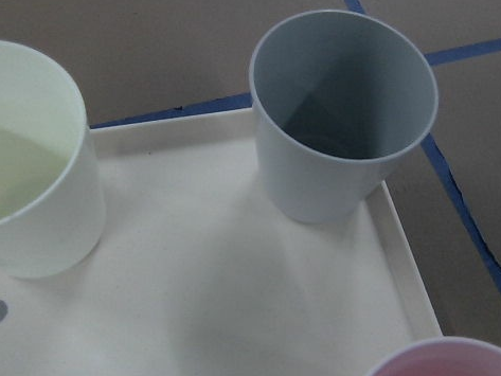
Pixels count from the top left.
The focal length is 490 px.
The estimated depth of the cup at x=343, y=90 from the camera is 246 mm.
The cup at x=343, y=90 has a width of 73 mm.
